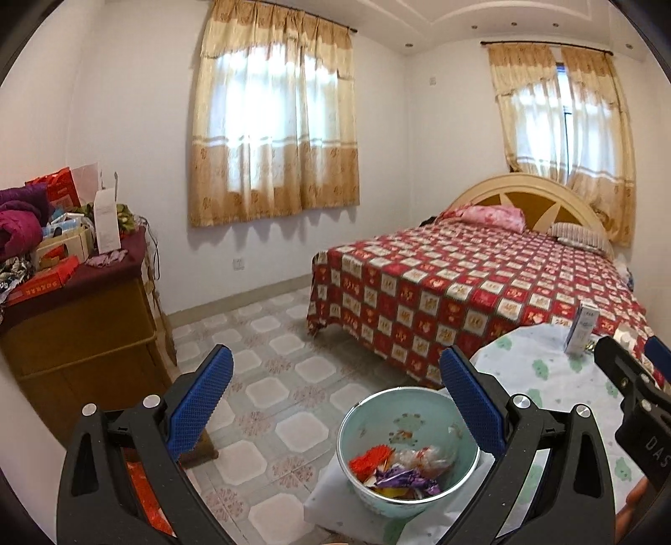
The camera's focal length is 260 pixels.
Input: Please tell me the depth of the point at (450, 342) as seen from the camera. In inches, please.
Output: 33.5
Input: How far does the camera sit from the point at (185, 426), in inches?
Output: 2.6
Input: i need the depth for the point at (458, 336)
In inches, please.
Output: 32.2
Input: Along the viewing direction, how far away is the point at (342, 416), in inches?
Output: 40.0
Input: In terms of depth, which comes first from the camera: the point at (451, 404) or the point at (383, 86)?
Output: point at (451, 404)
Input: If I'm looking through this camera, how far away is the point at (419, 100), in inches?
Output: 99.5
